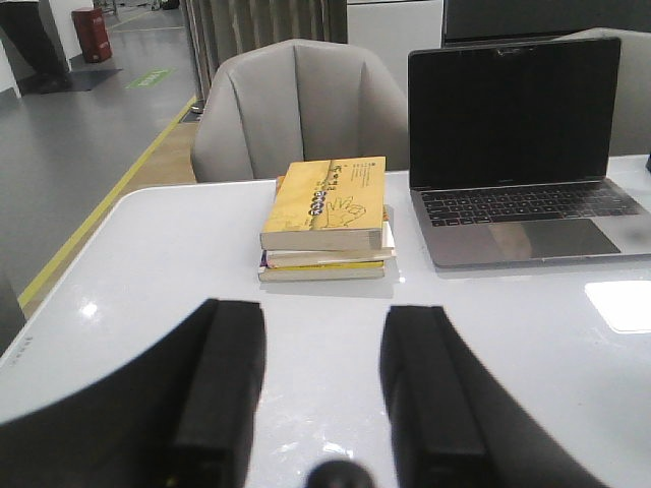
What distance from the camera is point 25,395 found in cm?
47.7

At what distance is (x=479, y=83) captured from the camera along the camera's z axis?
72.4cm

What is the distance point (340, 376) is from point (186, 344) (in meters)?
0.399

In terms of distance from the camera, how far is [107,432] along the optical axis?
65 mm

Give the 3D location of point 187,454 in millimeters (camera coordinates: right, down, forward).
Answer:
(-20, 34, 73)

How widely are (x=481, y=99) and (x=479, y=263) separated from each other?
26.9 centimetres

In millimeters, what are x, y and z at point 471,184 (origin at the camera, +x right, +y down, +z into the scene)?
(225, -57, 774)

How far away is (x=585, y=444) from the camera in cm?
39.4

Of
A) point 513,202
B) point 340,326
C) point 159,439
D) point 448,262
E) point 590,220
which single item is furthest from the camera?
point 513,202

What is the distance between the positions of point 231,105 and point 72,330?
62.3 centimetres

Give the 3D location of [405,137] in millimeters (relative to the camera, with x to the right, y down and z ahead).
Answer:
(161, -170, 1017)

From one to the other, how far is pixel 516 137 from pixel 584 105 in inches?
4.09

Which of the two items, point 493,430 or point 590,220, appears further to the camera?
point 590,220

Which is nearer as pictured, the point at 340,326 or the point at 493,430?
the point at 493,430

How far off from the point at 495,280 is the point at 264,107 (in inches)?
26.50

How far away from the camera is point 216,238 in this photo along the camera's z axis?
70.8cm

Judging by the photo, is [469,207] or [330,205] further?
[469,207]

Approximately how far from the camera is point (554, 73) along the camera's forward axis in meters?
0.720

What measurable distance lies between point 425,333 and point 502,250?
552mm

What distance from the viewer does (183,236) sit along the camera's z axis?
71.7cm

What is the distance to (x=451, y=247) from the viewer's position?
631 millimetres

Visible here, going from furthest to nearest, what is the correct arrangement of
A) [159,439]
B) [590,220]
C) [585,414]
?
[590,220] > [585,414] > [159,439]

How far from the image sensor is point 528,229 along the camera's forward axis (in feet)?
2.151
